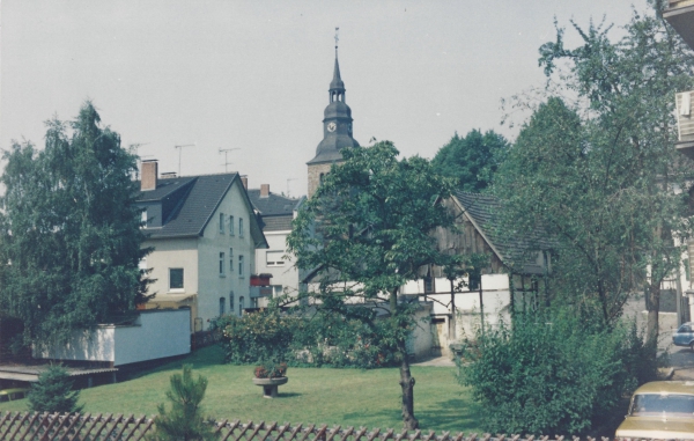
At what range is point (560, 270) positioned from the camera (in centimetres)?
2295

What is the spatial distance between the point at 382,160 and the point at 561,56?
447 inches

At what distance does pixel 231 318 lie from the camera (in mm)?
34844

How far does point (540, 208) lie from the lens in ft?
67.6

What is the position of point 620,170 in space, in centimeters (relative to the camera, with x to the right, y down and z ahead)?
(790, -144, 2091)

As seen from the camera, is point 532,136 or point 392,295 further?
point 532,136

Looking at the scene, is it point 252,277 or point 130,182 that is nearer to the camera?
point 130,182

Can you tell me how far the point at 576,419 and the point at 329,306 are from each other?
18.9 feet

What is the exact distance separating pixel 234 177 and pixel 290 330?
19.0 meters

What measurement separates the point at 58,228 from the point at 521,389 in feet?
81.7

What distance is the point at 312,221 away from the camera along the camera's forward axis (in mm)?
16297

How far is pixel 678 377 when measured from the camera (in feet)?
83.8

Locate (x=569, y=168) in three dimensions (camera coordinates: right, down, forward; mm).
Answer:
(6478, -1514, 21062)

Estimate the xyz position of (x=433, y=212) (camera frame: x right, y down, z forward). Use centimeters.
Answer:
(193, -18, 1623)

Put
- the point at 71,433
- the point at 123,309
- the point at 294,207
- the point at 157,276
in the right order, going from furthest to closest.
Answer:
the point at 294,207 → the point at 157,276 → the point at 123,309 → the point at 71,433

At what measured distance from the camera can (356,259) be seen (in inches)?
634

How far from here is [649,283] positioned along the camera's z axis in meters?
23.9

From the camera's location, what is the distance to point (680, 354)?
34.7 meters

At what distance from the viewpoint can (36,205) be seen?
105 feet

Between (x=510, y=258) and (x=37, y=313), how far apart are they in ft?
66.5

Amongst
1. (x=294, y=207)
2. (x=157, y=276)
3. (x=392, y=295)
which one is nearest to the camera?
(x=392, y=295)

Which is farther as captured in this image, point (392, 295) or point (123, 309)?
point (123, 309)

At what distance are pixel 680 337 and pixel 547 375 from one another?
2547cm
